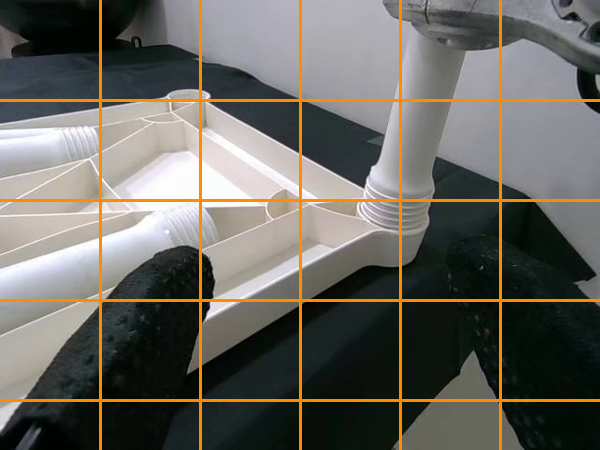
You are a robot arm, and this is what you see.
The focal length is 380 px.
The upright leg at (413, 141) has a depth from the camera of 24.3 cm.
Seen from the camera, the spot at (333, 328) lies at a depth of 24.0 cm.
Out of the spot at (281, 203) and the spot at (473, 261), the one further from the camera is the spot at (281, 203).
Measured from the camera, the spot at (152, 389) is 6.8 cm away.
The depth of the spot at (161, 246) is 24.4 cm.
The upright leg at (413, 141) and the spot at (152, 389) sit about 21.6 cm from each other.
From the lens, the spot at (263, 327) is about 23.0 cm away.
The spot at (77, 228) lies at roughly 26.1 cm from the camera.
